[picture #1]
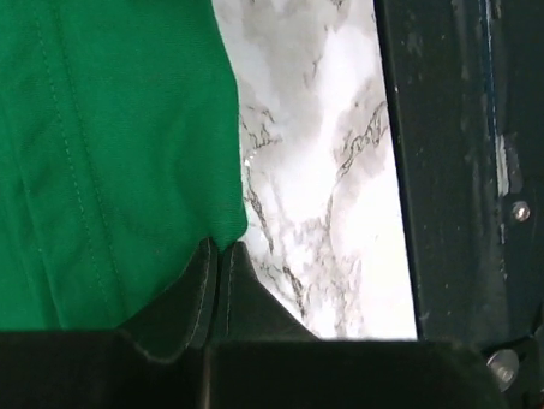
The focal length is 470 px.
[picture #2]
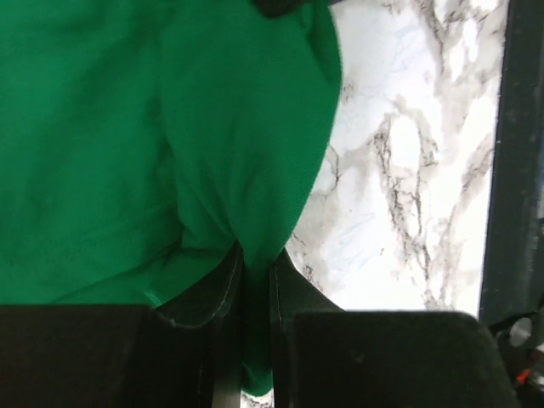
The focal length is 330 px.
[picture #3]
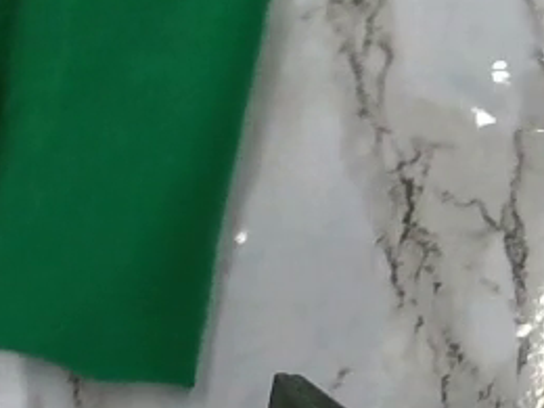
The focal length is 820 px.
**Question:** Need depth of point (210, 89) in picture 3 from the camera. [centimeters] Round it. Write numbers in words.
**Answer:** sixteen centimetres

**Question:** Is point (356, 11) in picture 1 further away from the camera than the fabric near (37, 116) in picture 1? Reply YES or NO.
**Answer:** YES

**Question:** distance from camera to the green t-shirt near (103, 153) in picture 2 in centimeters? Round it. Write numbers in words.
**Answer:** fourteen centimetres

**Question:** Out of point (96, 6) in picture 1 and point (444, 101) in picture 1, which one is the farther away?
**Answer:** point (444, 101) in picture 1

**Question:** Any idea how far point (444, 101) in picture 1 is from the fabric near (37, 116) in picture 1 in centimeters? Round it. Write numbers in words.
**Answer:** twenty centimetres

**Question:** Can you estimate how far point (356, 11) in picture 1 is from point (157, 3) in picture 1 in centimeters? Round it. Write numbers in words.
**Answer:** eleven centimetres

